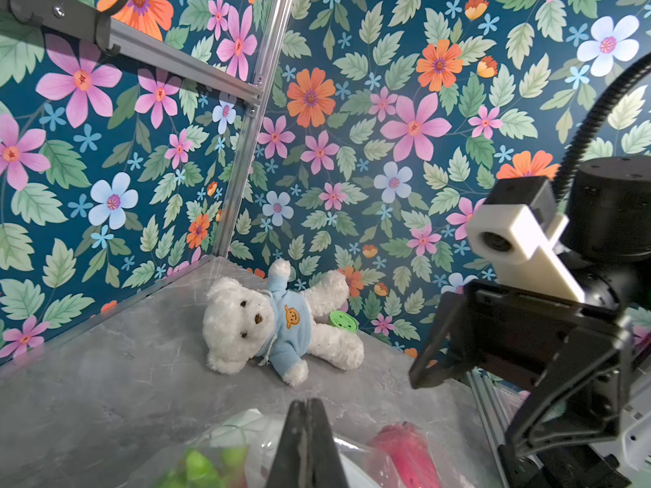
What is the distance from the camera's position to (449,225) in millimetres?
702

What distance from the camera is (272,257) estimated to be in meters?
0.828

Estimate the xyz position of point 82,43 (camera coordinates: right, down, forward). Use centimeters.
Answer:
(-27.5, -21.2, 31.8)

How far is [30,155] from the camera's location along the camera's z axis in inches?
12.35

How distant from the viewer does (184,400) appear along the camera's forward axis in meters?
0.408

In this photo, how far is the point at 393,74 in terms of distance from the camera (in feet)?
2.112

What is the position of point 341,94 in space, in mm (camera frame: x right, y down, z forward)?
(34, -320, 675)

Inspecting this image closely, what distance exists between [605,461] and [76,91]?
2.576ft

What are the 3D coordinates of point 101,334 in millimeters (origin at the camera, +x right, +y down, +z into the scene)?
(-355, 135, 442)

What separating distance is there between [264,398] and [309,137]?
21.38 inches

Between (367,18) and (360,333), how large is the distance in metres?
0.666

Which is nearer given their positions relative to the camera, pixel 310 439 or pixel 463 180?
pixel 310 439

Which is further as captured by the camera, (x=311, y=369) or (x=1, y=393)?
(x=311, y=369)

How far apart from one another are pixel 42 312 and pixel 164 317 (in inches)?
6.78

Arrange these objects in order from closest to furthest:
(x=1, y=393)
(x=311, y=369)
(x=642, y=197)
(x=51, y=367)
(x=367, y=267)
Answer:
1. (x=642, y=197)
2. (x=1, y=393)
3. (x=51, y=367)
4. (x=311, y=369)
5. (x=367, y=267)

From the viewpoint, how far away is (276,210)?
787 mm

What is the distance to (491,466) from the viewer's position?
0.531m

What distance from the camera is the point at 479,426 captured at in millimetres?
606

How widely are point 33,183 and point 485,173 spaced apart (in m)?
0.772

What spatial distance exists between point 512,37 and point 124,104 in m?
0.696

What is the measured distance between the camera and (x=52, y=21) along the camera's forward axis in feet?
0.871

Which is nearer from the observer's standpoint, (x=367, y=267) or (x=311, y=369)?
(x=311, y=369)

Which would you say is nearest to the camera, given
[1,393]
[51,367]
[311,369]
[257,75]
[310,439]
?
[310,439]
